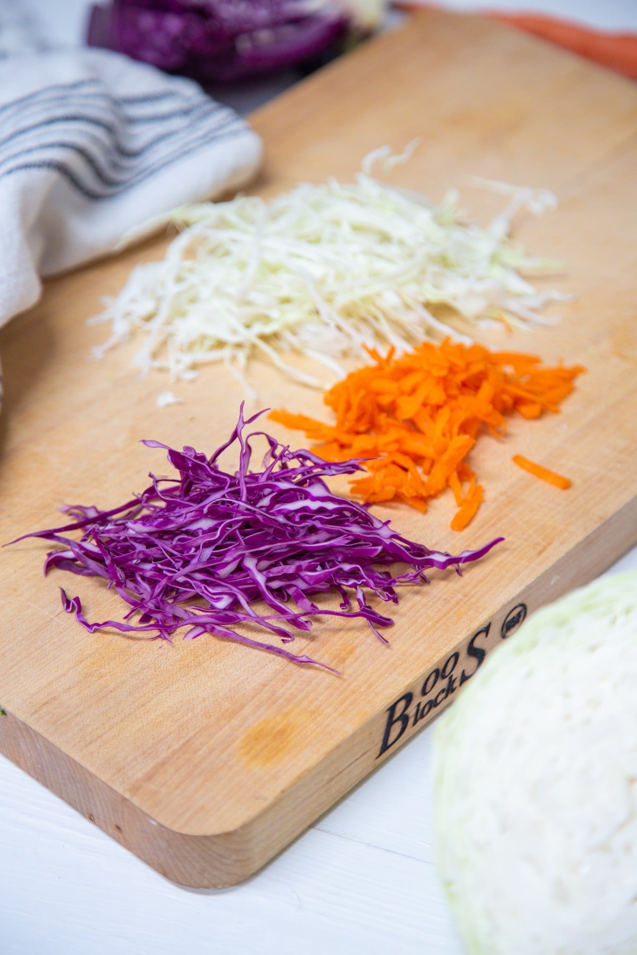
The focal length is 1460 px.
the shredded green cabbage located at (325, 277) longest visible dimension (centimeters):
24.0
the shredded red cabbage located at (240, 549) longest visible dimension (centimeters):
20.3
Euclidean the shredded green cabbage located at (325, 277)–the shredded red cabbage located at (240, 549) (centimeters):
20.8
